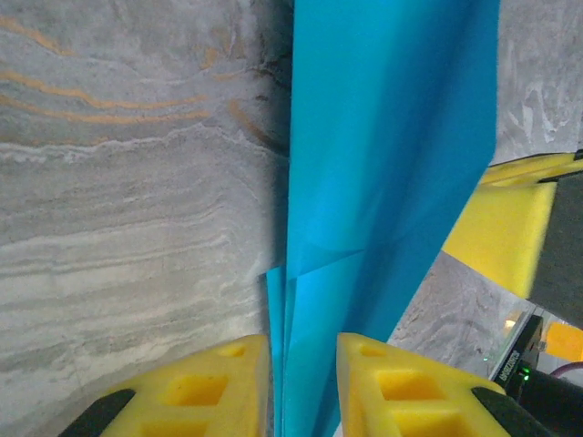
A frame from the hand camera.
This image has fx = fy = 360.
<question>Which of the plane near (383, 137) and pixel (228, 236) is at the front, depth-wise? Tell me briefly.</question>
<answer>Closer: pixel (228, 236)</answer>
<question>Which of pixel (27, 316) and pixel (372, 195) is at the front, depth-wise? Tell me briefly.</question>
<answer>Closer: pixel (27, 316)</answer>
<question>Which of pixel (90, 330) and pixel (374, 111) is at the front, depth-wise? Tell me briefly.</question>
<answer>Closer: pixel (90, 330)</answer>
